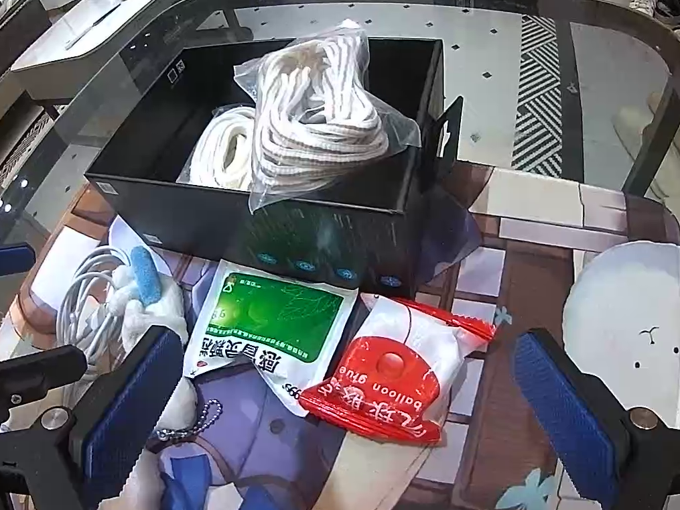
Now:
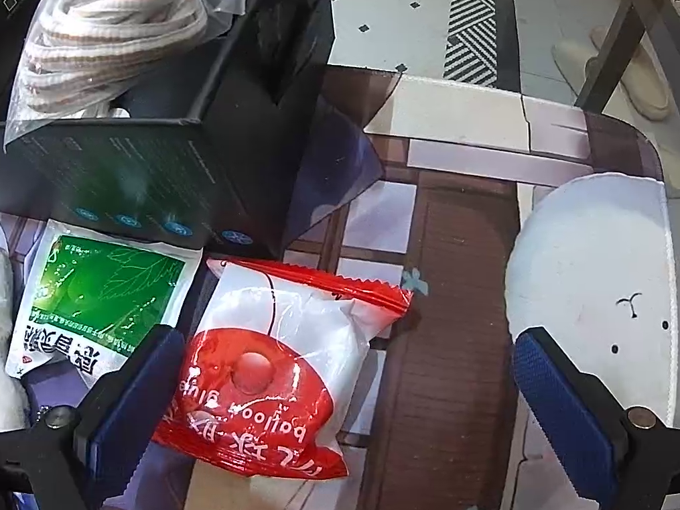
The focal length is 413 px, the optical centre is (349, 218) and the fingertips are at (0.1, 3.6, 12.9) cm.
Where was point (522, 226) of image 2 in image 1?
[575, 279]
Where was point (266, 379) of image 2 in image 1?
[399, 370]
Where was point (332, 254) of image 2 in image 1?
[449, 296]
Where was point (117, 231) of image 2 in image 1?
[287, 273]
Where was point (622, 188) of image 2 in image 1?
[649, 252]
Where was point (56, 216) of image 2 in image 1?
[228, 257]
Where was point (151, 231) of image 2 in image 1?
[321, 274]
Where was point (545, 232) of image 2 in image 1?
[591, 284]
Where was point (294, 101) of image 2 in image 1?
[429, 191]
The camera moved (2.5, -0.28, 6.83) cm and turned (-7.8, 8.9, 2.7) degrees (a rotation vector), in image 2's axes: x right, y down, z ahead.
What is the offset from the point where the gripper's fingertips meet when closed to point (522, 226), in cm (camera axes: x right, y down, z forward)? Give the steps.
Match in image 1: (575, 279)
Lens distortion: too large to triangulate
Estimated depth: about 14.1 cm
Right of the camera: about 6.3 cm
Down from the camera: about 0.3 cm
Offset = (right, down, depth) - fingertips = (6.3, 0.3, 14.1) - (0.1, 3.6, 12.9) = (6.2, -3.3, 1.2) cm
Between the fingers? no
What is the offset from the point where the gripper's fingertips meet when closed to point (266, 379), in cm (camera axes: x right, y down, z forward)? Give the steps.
Match in image 1: (399, 370)
Lens distortion: too large to triangulate
Estimated depth: about 10.2 cm
Right of the camera: about -2.2 cm
Down from the camera: about 4.3 cm
Offset = (right, down, depth) - fingertips = (-2.2, 4.3, 10.2) - (0.1, 3.6, 12.9) = (-2.3, 0.7, -2.7) cm
Between the fingers? maybe
